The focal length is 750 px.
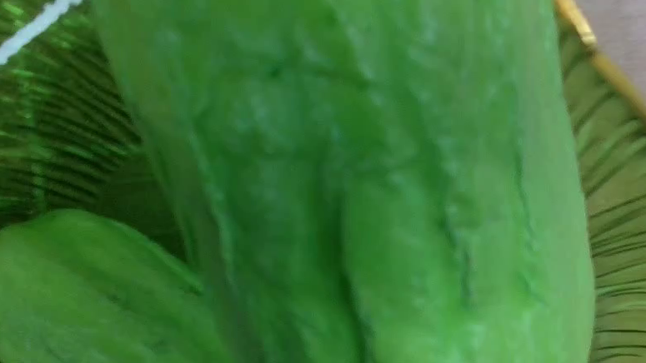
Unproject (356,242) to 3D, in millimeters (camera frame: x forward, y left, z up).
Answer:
(76, -3, -6)

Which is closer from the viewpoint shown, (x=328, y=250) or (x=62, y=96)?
(x=328, y=250)

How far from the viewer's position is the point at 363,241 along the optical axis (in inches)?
2.97

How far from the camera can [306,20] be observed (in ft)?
0.239

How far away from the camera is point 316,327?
0.079 meters

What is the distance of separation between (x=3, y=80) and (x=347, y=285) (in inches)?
7.02

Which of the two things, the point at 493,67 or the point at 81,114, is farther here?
the point at 81,114

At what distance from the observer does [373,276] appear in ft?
0.248

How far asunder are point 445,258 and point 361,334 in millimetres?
12

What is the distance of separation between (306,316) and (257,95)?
2.3cm

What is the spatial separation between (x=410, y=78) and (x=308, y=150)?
12 mm

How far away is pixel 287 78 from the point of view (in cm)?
7.4

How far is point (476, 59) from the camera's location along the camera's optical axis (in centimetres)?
7.7

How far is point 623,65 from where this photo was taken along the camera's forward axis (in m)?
0.203

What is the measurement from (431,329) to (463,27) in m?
0.031

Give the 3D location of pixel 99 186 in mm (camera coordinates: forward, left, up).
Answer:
(245, 69, -2)

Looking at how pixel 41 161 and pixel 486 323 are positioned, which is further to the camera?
pixel 41 161

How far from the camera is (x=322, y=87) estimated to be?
7.4cm

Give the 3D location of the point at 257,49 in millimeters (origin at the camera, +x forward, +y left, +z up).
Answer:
(74, 6, 12)

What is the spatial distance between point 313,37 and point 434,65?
0.48 inches

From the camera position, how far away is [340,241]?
76 millimetres
